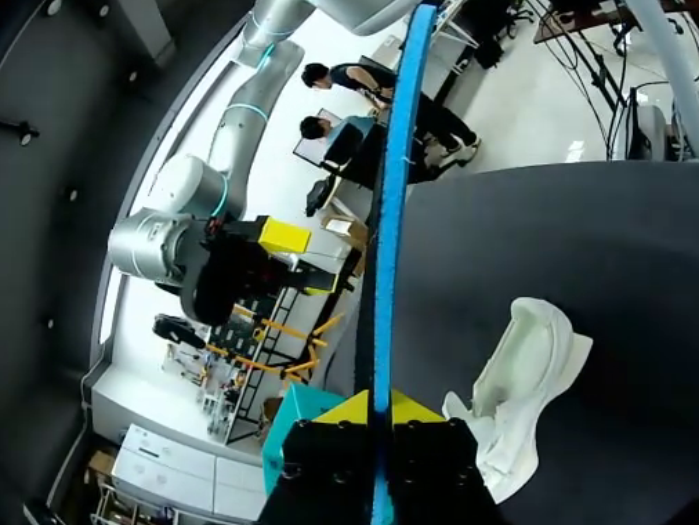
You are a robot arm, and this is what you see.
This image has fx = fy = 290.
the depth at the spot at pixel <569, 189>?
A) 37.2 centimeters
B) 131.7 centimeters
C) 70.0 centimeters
A
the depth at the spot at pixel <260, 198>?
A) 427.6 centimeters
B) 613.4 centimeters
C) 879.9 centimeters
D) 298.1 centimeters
D
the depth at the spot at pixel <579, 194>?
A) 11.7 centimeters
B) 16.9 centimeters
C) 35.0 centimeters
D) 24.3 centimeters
C
